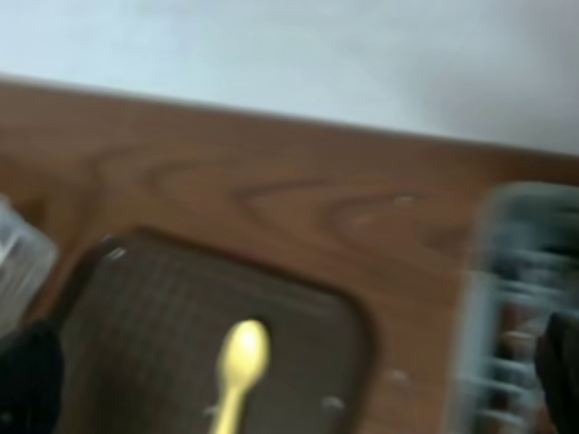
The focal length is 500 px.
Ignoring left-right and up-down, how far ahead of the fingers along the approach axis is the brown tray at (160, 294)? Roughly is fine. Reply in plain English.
Projected onto the approach axis, the distance from the fingertips to the brown tray comes to 30 cm.

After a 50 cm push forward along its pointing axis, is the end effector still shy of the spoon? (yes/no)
No

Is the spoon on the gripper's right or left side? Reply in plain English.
The spoon is positioned to the gripper's left.

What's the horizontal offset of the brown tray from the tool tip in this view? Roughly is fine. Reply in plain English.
With respect to the gripper tips, the lateral displacement of the brown tray is 12 cm to the left.

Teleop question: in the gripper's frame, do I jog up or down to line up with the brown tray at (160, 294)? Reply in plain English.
In the gripper's frame, the vertical direction toward the brown tray at (160, 294) is down.

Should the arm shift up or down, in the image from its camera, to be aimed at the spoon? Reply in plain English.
For the jaws to point directly at the spoon, the camera frame direction is down.

